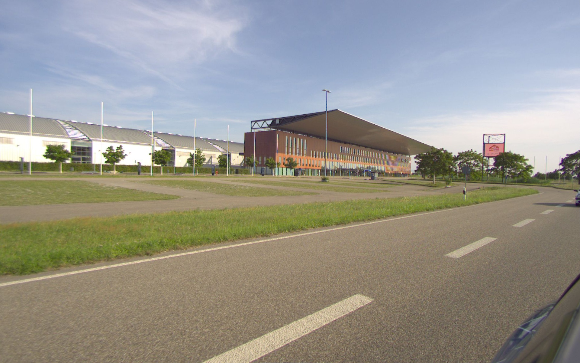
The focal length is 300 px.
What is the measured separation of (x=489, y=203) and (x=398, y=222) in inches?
480

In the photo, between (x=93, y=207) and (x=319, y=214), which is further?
(x=93, y=207)

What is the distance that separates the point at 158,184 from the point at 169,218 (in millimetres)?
28965

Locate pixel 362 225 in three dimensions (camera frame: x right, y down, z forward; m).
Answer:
(2.42, 1.44, 9.48)

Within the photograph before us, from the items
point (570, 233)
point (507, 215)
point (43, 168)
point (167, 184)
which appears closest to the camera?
point (570, 233)

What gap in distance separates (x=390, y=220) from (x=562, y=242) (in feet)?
15.1

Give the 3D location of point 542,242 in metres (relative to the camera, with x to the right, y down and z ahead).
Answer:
(6.13, 1.48, 7.18)

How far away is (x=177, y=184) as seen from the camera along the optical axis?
1502 inches

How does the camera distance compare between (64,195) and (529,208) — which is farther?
(64,195)

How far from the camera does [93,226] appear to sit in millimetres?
8329

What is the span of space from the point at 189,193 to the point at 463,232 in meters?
23.3

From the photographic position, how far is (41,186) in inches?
1082

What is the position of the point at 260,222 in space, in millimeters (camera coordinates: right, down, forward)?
(-833, 1359, 9593)

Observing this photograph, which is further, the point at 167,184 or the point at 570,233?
the point at 167,184

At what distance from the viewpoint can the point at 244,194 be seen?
93.9 feet

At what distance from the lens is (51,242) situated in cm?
640

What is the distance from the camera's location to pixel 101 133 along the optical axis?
168 ft

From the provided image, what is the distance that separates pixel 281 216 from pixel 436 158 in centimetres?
7311

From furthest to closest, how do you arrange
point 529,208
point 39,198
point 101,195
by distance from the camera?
point 101,195
point 39,198
point 529,208

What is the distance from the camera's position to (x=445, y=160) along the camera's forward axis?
71271 mm

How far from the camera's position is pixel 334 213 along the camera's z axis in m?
11.8

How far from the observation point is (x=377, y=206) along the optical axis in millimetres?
14637

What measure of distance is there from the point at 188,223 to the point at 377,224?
20.0 ft
